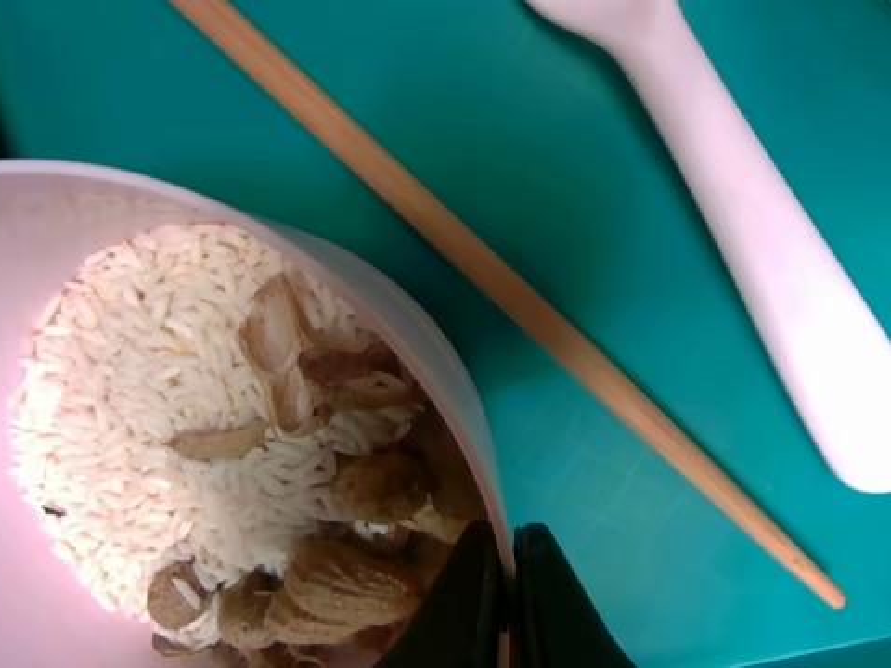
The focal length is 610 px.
Which way is the round white plastic bowl @ column 13, row 216, left or right of the gripper jaws? Answer: left
Determine if the end effector, advanced 2.5 centimetres along its pointing direction, would still be short of the thin wooden stick @ column 641, row 411. Answer yes or no. Answer: yes
Up-down offset from the TCP line to the round white plastic bowl @ column 13, row 216, per the wrist camera? I need it in cm. Answer: up 4.9 centimetres
Would the gripper have to move left or right to meet the white plastic fork @ column 854, row 392? Answer: right
Move the jaws to point at the thin wooden stick @ column 641, row 411: how far each way? I need it in cm. Answer: right 2.9 centimetres, up 0.2 centimetres
The round white plastic bowl @ column 13, row 216 — how far ahead of the fingertips along the approach axis? I need it in cm. Answer: 1.9 centimetres
how far is the white plastic fork @ column 854, row 392 in front of gripper along the direction its pointing
I need it in cm. Answer: 3.3 centimetres
